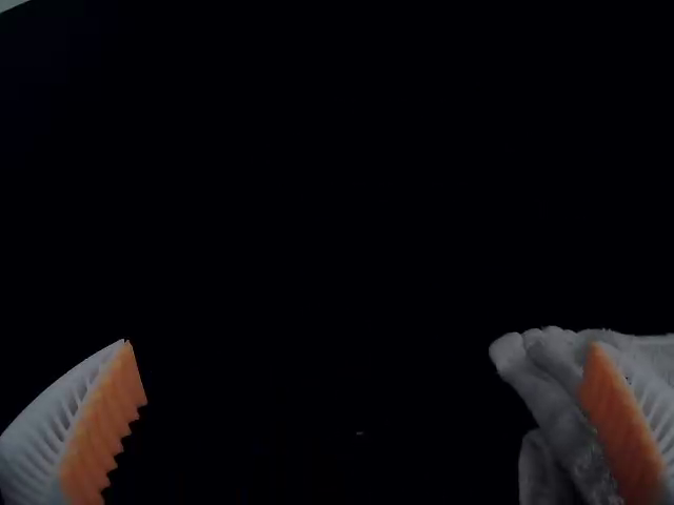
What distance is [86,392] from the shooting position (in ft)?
0.332

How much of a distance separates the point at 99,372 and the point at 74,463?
0.025m

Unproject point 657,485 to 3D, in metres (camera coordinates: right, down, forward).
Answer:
(0.053, 0.040, 0.085)

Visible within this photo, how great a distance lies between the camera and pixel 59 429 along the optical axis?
9.0cm

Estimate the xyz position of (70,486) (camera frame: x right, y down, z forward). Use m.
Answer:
(-0.053, 0.040, 0.083)

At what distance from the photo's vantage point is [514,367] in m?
0.209

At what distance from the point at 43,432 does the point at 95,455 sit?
13 mm

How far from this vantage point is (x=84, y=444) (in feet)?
0.303

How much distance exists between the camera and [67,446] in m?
0.088

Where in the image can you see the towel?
(553,384)

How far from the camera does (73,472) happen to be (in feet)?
0.279

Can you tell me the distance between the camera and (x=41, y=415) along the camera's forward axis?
0.090 m

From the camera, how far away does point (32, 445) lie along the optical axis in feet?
0.275
